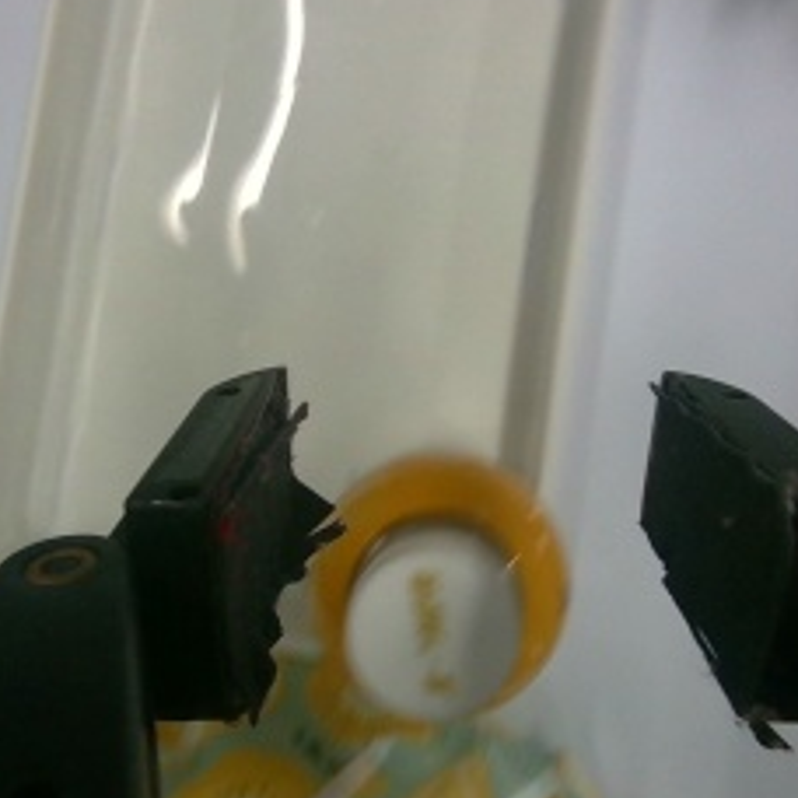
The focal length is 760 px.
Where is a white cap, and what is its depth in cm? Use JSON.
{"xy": [435, 596], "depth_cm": 13.0}
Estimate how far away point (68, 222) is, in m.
0.302
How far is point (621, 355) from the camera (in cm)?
29.1
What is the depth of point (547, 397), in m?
0.291
